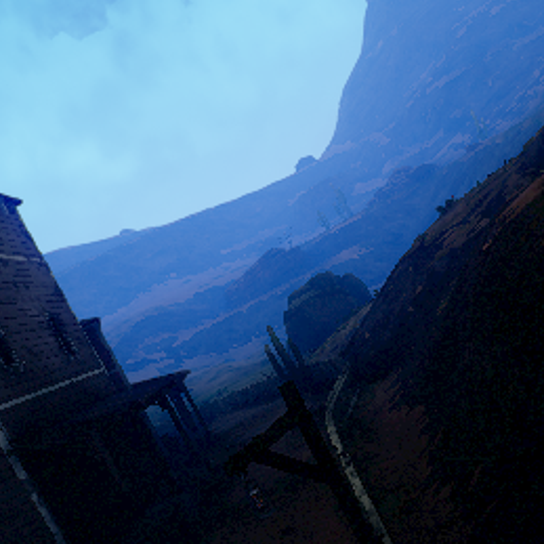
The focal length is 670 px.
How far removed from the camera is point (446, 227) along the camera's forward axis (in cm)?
2898

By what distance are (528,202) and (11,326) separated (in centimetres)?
1357

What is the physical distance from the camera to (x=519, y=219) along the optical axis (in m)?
10.6

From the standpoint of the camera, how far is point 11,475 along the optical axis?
49.5 feet

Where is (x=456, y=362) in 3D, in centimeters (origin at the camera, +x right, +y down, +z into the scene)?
(389, 190, 1351)

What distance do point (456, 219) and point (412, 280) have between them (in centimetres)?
351

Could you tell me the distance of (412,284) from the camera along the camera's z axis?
2765cm

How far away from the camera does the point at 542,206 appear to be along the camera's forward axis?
993 centimetres

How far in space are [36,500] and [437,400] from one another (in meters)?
9.04

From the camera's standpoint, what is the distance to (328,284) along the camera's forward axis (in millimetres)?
60459

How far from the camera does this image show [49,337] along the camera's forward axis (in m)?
20.4

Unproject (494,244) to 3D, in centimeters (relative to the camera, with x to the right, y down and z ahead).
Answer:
(386, -45, 1125)

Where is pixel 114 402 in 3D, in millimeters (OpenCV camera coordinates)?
(-4085, 3552, 18338)

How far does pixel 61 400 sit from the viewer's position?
741 inches

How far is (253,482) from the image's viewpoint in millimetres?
6993
